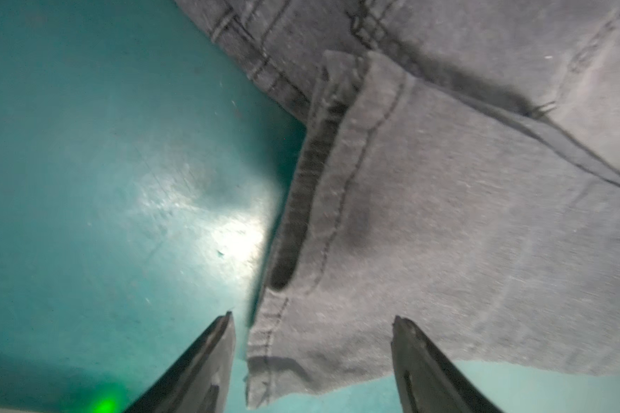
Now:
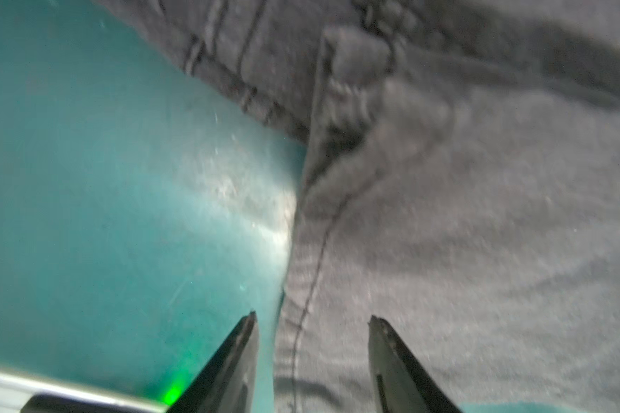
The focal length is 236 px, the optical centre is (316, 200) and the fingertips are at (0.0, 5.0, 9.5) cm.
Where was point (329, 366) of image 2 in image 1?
[300, 343]
